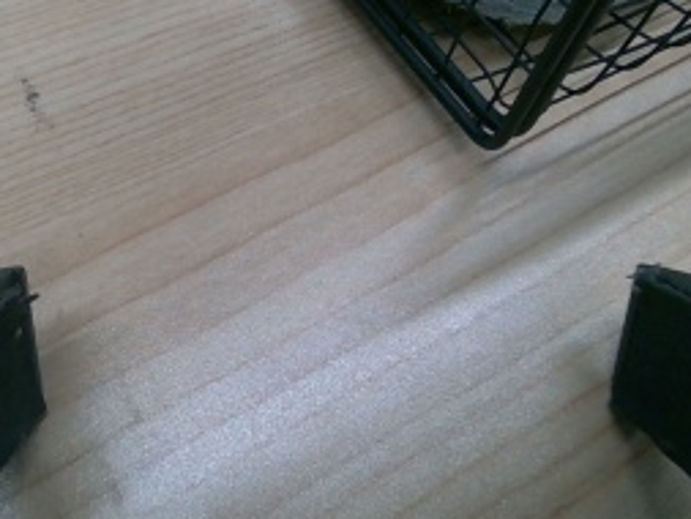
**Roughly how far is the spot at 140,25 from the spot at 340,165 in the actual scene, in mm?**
57 millimeters

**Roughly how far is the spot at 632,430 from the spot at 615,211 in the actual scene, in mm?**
41 millimeters

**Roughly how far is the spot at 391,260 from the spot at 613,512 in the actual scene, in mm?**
52 millimeters

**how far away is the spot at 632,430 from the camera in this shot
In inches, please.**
4 inches

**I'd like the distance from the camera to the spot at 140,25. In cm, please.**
13 centimeters

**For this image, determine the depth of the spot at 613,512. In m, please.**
0.10 meters

